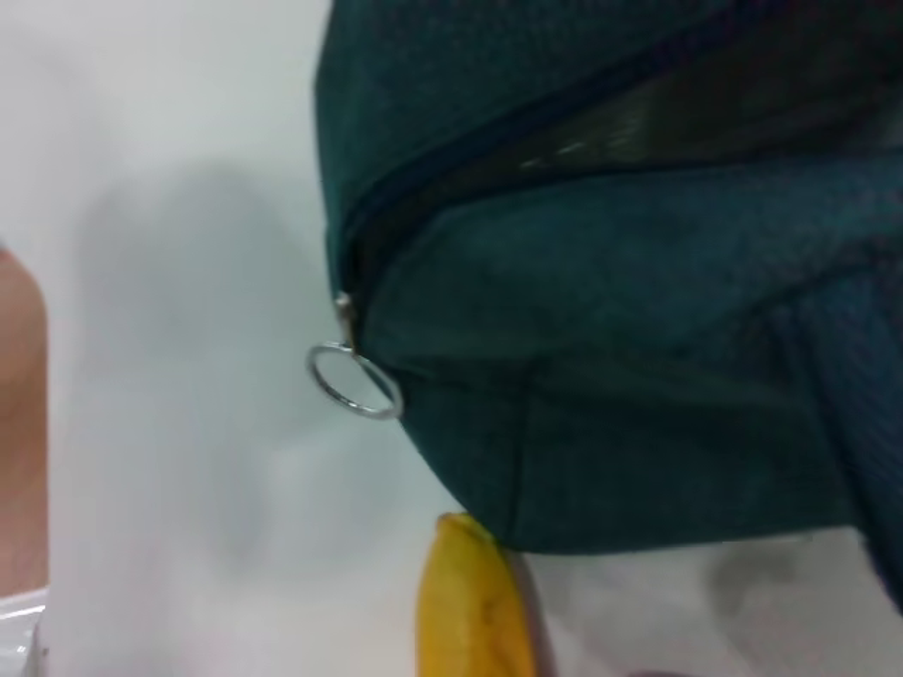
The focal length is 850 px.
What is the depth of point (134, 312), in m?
0.34
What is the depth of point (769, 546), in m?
0.29
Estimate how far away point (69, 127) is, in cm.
38.1
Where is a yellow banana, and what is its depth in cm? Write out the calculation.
Position in the image: (471, 614)
Endpoints: (419, 595), (519, 595)
Span in the image = 519 - 419 = 100 px
Physical span ≈ 3.2 cm
Distance = focal length × physical span / span in the image = 850 × 3.2 / 100 = 27.2 cm
